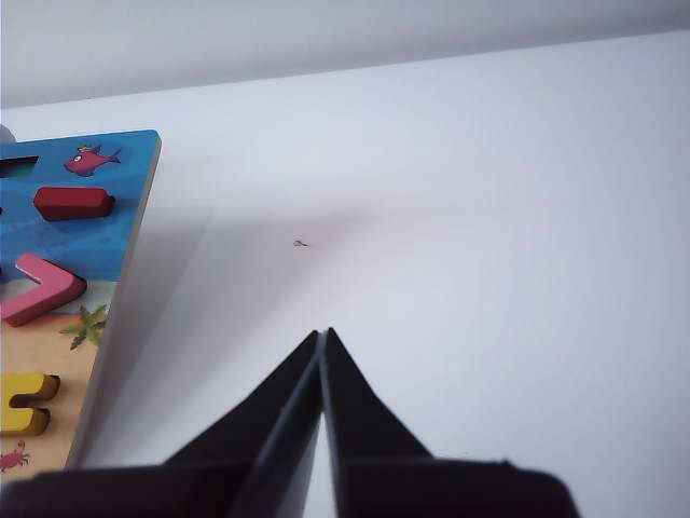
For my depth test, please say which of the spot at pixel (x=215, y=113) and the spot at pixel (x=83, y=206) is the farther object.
The spot at pixel (x=215, y=113).
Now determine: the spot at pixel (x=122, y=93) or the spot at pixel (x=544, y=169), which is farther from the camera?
The spot at pixel (x=122, y=93).
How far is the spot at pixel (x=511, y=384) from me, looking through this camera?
19.7 cm.
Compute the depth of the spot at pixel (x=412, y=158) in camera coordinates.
34.7 cm.
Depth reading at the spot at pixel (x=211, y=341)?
23.1 cm.
